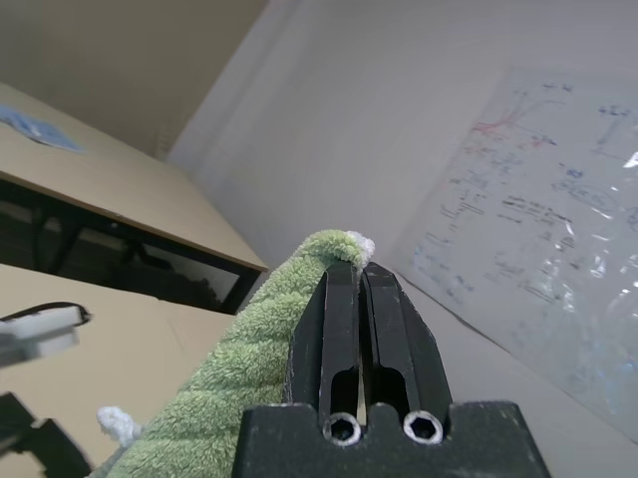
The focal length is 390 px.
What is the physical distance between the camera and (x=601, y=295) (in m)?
1.040

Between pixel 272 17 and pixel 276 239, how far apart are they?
1442 millimetres

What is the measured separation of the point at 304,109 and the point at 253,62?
648 millimetres

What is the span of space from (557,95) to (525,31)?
1.070ft

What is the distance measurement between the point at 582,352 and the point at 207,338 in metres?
0.961

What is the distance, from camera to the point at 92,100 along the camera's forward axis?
2075 mm

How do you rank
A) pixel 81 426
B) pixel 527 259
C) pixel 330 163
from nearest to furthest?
pixel 81 426, pixel 527 259, pixel 330 163

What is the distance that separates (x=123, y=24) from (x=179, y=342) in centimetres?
193.3

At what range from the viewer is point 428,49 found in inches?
66.23

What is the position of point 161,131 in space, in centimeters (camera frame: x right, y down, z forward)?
(-93.2, -65.5, 238.6)

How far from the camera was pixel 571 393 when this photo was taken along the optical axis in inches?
40.05

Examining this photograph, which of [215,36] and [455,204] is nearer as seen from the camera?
[455,204]

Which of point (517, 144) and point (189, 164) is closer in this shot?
point (517, 144)

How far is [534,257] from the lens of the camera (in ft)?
3.846

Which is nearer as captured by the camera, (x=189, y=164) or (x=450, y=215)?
(x=450, y=215)

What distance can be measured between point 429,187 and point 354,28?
1081 millimetres

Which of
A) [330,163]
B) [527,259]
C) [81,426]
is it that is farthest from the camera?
[330,163]

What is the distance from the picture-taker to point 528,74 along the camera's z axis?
1.355m

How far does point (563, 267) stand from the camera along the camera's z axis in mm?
1116

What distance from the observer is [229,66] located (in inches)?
94.68

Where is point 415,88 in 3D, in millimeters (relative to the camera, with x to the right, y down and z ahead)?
(428, -642, 1662)

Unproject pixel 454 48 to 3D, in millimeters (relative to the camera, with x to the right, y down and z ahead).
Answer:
(572, -783, 1597)

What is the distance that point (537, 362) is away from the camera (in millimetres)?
1086
